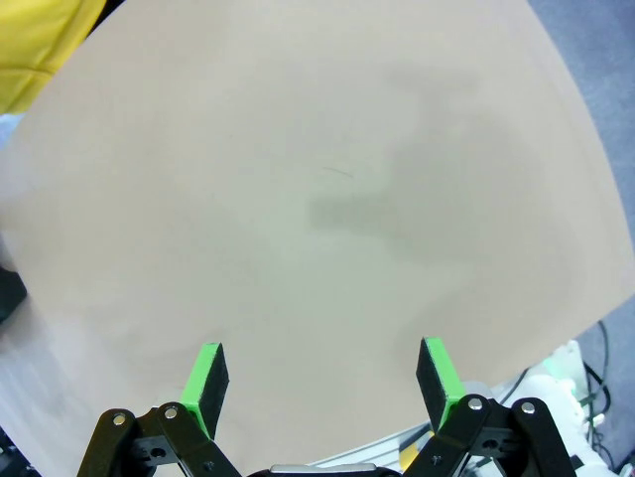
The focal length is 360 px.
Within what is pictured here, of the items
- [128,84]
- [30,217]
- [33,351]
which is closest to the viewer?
[128,84]

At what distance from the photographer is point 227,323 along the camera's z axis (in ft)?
1.22

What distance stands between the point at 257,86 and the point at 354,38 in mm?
101

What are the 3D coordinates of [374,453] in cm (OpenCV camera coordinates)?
(10.0, 36.3, 55.7)

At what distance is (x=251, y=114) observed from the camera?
31.8 centimetres

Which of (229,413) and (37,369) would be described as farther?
(37,369)

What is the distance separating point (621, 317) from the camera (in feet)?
3.41

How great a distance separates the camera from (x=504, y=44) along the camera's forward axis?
0.27 metres

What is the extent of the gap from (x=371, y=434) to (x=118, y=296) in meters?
0.34

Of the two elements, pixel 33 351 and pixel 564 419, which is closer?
pixel 564 419

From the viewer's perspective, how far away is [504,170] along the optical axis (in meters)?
0.30

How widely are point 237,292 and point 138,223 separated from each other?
13.4 centimetres

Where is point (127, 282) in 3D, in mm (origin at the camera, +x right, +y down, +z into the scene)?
(-221, 42, 378)

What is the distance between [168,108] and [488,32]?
1.063 ft

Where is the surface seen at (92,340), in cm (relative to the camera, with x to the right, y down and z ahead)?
(-30.2, 12.6, 40.8)

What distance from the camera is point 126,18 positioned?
303 mm

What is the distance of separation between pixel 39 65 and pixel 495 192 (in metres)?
0.68

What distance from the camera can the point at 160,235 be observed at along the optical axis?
35.8 centimetres

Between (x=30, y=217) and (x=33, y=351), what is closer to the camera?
(x=30, y=217)

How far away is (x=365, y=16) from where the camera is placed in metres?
0.28

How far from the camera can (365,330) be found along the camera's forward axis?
356 millimetres

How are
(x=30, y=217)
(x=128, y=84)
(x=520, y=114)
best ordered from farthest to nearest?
(x=30, y=217) → (x=128, y=84) → (x=520, y=114)

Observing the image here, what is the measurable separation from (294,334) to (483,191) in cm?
23.6
